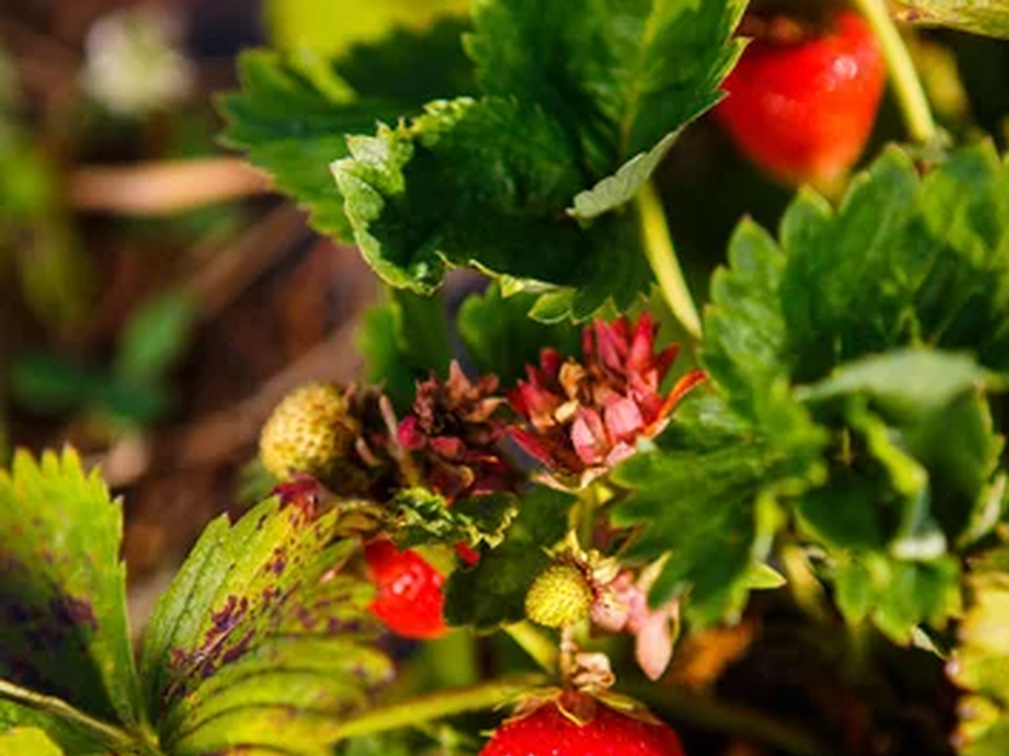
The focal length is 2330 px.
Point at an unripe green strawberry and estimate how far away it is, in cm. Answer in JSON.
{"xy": [312, 437], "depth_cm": 33.3}
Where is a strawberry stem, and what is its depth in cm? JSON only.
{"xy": [885, 38], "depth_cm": 37.6}
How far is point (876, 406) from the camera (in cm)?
29.5
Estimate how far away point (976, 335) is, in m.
0.302
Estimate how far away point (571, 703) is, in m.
0.328
